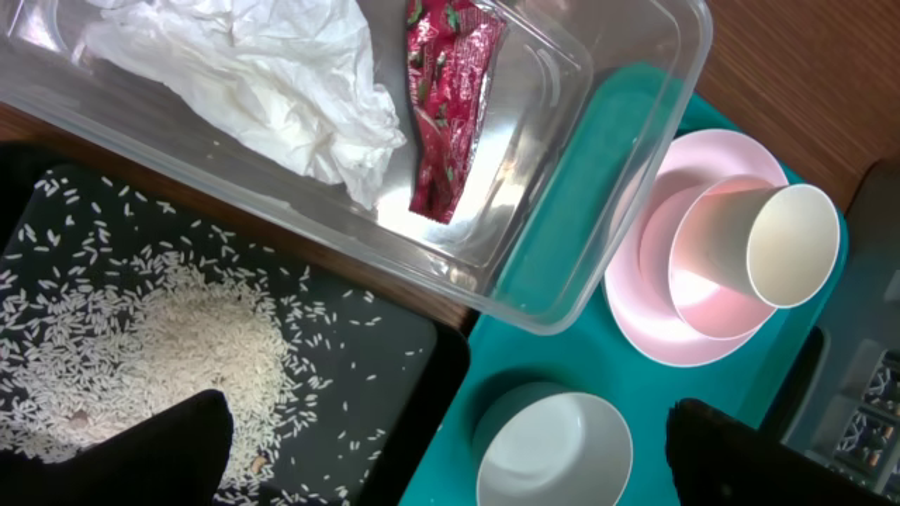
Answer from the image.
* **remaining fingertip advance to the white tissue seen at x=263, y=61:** 18 cm.
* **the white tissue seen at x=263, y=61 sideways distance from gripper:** 10 cm left.
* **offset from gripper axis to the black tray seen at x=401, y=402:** 4 cm left / 16 cm down.
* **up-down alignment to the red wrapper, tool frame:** 7 cm up.
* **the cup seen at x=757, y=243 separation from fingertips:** 28 cm.
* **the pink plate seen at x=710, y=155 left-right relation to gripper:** Right.
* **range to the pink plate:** 35 cm.
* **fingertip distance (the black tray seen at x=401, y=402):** 24 cm.
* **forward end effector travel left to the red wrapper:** 21 cm.
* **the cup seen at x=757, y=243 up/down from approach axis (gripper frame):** 5 cm down.
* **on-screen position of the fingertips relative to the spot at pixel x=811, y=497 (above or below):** Above.
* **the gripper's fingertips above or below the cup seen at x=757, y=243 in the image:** Below.
